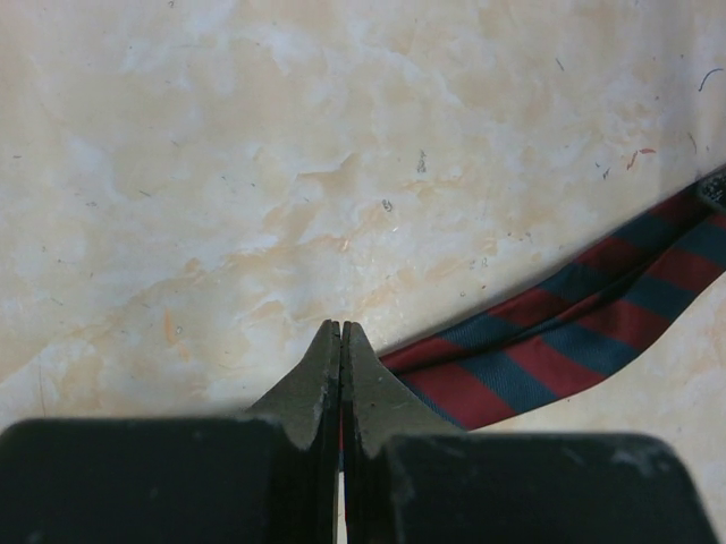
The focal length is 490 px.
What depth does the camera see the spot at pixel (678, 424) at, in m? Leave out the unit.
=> 0.301
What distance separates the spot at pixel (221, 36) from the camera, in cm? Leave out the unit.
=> 18.6
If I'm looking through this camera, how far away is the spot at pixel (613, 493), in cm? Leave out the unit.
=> 3.1
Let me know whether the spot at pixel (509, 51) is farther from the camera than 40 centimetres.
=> No
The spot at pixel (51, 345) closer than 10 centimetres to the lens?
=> No
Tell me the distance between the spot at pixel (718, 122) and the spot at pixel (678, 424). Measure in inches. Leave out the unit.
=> 7.0
